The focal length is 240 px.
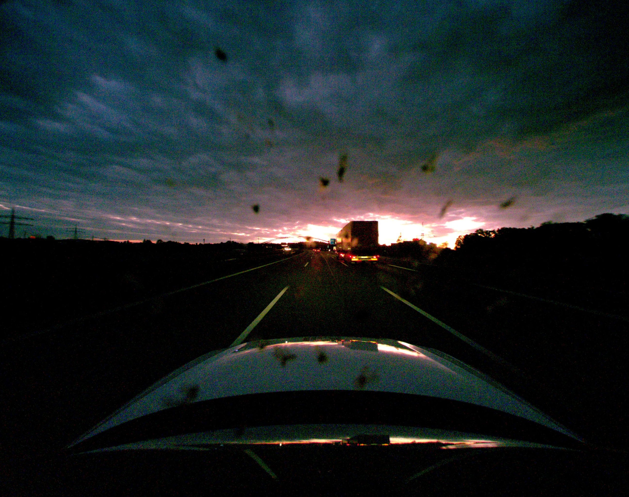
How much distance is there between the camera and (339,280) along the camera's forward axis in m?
10.9

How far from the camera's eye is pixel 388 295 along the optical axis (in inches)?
288

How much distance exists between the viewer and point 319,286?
9.23 m

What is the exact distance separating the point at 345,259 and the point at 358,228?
22.8 ft

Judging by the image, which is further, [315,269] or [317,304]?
[315,269]

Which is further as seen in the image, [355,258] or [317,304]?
[355,258]

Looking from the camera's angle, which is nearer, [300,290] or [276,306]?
[276,306]

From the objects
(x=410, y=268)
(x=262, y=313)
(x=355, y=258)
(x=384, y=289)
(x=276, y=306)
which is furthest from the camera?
(x=355, y=258)

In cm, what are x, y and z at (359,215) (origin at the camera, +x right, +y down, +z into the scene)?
(346, -263, 2012)

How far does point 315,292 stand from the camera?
811cm

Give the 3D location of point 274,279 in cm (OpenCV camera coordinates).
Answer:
(-215, 157, 1142)

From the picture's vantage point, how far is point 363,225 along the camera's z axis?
66.0ft

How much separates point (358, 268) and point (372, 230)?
423 centimetres

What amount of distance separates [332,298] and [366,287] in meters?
2.32

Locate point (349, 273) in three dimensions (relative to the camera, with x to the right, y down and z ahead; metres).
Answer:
(1.82, 1.53, 13.95)

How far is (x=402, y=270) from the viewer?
1519 centimetres

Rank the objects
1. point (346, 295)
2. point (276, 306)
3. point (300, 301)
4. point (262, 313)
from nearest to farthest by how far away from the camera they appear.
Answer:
point (262, 313), point (276, 306), point (300, 301), point (346, 295)

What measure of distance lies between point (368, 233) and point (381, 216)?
176 centimetres

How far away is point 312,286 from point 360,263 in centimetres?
1321

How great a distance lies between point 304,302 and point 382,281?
16.1ft

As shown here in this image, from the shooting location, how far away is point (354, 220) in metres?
20.1

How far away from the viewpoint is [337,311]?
18.2 ft

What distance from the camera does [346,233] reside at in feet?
79.6
